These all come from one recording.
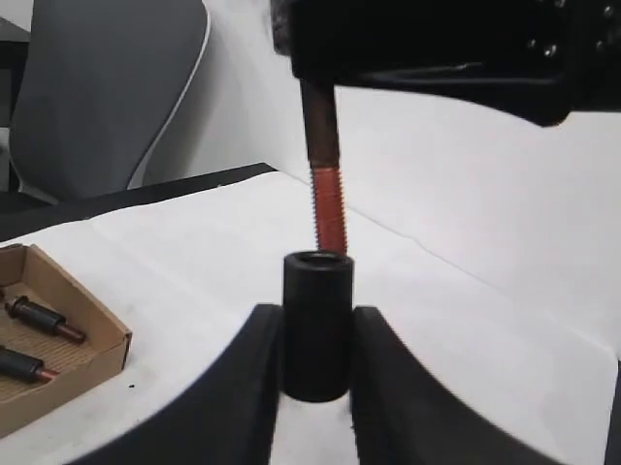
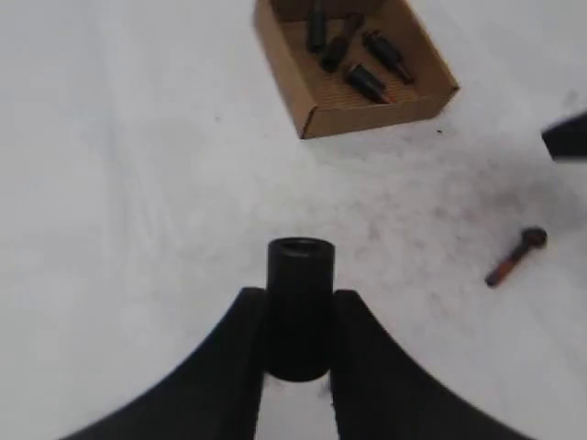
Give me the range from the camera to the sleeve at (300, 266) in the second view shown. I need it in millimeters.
approximately 106 mm

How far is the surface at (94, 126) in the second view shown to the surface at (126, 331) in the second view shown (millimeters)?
approximately 164 mm

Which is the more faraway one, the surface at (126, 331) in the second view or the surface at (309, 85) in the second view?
the surface at (309, 85) in the second view

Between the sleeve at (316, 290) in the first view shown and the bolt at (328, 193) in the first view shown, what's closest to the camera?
the sleeve

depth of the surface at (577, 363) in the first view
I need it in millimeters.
approximately 596 mm

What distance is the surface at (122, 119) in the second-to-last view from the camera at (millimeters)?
approximately 894 mm

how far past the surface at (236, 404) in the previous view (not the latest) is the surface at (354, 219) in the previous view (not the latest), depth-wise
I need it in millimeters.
approximately 720 mm

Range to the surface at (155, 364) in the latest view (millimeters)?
approximately 273 mm

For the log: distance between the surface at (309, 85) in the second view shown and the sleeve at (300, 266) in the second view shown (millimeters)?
approximately 347 mm

